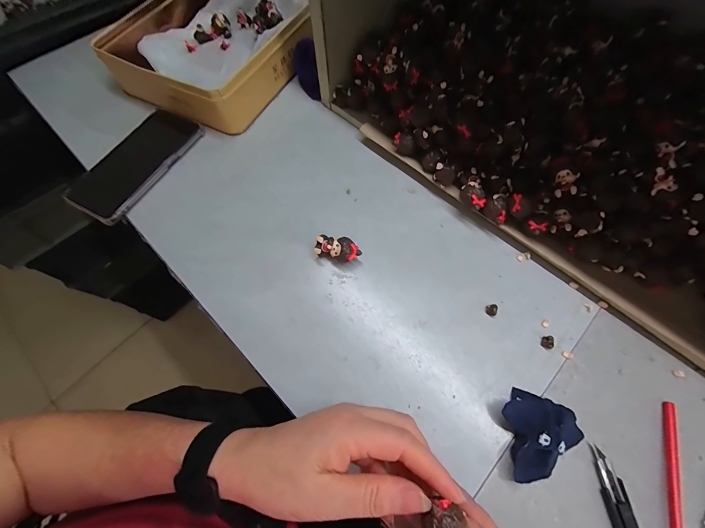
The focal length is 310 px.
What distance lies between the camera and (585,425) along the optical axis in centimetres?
24.8

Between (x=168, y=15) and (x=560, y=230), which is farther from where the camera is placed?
(x=168, y=15)

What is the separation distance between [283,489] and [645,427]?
286 mm

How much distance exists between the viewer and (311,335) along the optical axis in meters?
0.282

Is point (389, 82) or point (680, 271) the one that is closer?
point (680, 271)

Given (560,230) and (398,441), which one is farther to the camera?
(560,230)

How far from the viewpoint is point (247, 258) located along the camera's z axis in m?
0.315

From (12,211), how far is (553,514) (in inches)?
34.71

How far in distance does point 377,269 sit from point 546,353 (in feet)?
0.560

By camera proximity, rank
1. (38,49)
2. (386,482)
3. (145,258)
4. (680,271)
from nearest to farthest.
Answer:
1. (386,482)
2. (680,271)
3. (38,49)
4. (145,258)

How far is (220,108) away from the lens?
1.164 feet

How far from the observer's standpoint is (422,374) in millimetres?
267

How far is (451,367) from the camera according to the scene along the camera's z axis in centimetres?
27.0

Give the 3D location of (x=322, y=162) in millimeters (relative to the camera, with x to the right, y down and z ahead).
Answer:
(-35, -117, 353)

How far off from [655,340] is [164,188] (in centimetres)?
52.5

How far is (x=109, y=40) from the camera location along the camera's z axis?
0.384 metres

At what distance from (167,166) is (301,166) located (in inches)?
6.23

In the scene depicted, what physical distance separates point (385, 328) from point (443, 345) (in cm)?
5.5

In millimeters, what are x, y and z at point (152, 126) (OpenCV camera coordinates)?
(-250, -172, 380)

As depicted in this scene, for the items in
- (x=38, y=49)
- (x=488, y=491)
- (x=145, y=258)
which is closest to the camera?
(x=488, y=491)

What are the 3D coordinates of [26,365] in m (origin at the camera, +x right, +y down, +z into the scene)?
(-1.324, 0.412, 1.240)

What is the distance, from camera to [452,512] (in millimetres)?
178

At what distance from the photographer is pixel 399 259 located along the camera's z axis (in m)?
0.317
